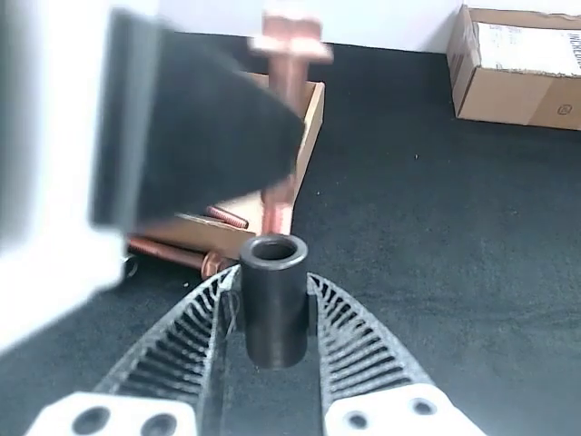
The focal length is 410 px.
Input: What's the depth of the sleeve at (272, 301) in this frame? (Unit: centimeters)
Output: 11.5 cm
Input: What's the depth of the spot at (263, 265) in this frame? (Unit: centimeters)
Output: 11.1 cm
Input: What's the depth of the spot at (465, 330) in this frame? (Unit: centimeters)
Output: 24.4 cm
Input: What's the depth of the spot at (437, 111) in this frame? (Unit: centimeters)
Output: 37.7 cm
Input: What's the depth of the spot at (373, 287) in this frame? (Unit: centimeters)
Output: 26.2 cm
